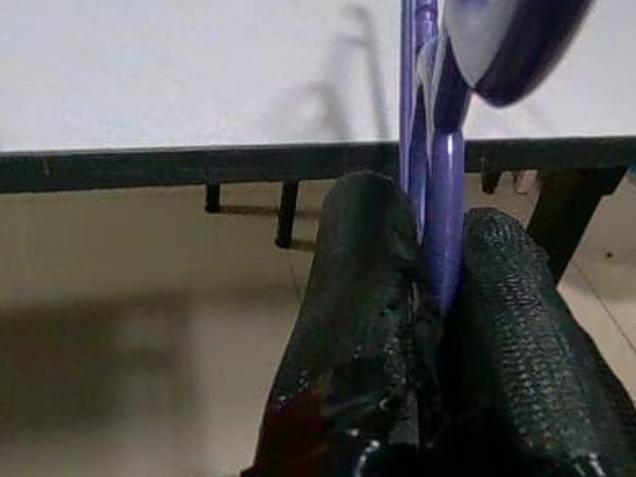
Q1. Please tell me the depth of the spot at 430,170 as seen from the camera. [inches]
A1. 3

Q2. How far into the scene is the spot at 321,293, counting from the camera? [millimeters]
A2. 69

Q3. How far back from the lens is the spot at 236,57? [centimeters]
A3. 27

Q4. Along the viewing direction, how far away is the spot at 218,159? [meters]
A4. 0.23

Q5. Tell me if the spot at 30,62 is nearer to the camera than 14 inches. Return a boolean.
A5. True

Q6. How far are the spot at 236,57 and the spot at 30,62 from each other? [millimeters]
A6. 77

